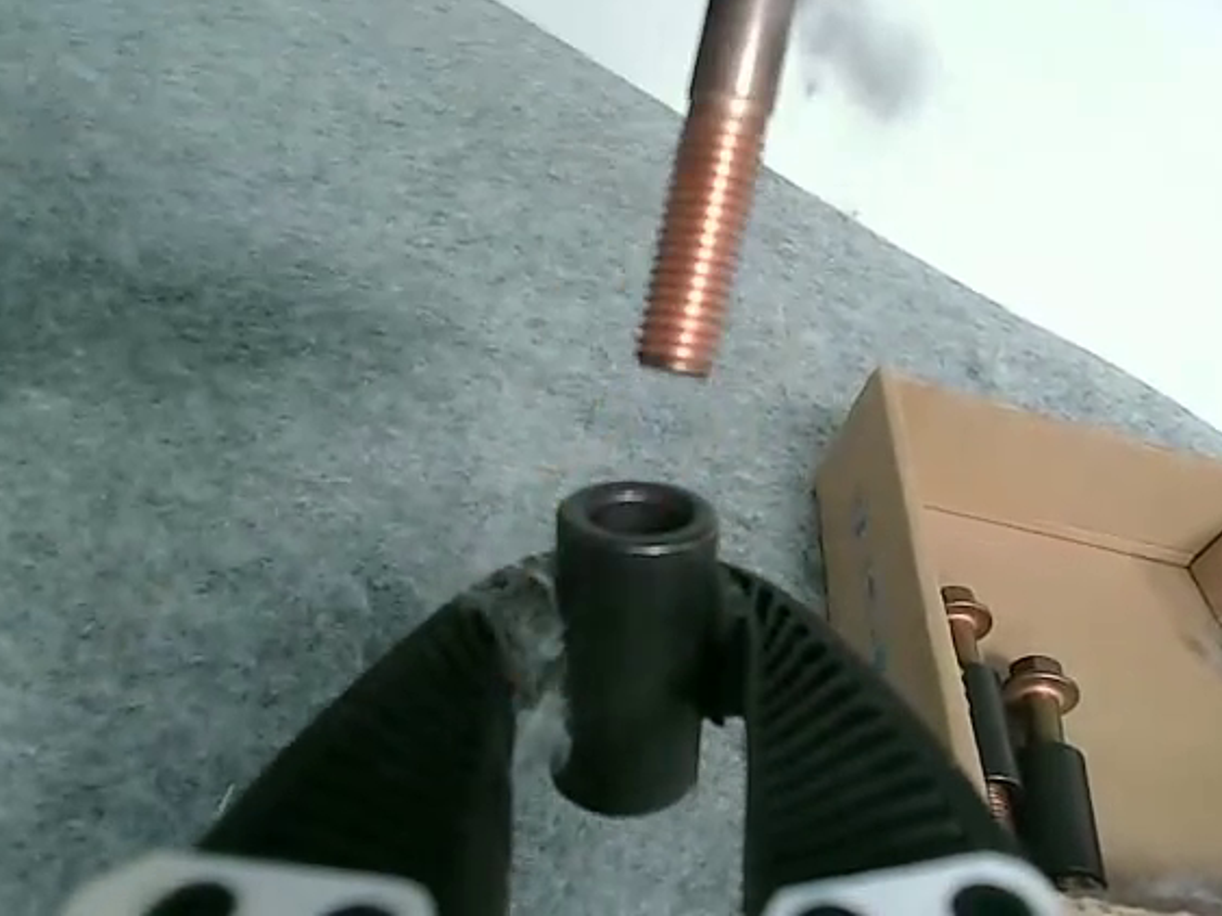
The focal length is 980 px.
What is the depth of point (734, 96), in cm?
11.2
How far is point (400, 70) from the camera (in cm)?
46.7
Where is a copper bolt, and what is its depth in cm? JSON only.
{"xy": [739, 59], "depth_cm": 11.2}
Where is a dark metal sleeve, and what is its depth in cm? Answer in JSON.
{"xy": [639, 541], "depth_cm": 10.6}
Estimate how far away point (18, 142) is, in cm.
33.4
